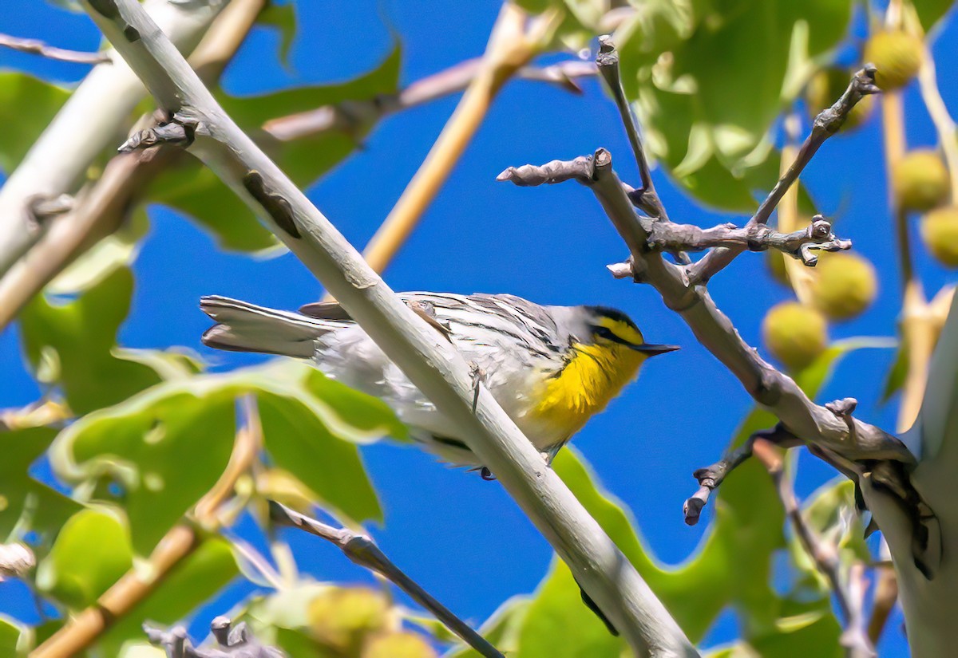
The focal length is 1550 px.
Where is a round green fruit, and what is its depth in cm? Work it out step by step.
Position in the image: (794, 334)
Edges: (770, 309), (816, 356)
Span in pixels = sqrt((816 - 770)**2 + (356 - 309)**2) = 66 px
Physical span ~ 1.7 cm
Distance from the camera = focal length * physical span / span in pixels = 1550 * 1.7 / 66 = 39.9 cm
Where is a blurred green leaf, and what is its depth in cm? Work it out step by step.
Position in the image: (202, 439)
Edges: (53, 456), (394, 422)
Span in pixels = sqrt((394 - 53)**2 + (456 - 422)**2) = 343 px
Physical span ~ 8.5 cm
Distance from the camera = focal length * physical span / span in pixels = 1550 * 8.5 / 343 = 38.4 cm
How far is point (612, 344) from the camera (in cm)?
44.9
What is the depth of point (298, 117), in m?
0.442
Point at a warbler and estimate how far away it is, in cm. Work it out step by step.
Position in the image: (488, 339)
Edges: (204, 335), (671, 350)
Span in pixels = sqrt((671 - 204)**2 + (350 - 335)**2) = 467 px
Physical span ~ 12.4 cm
Distance from the camera = focal length * physical span / span in pixels = 1550 * 12.4 / 467 = 41.2 cm
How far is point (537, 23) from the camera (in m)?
0.422
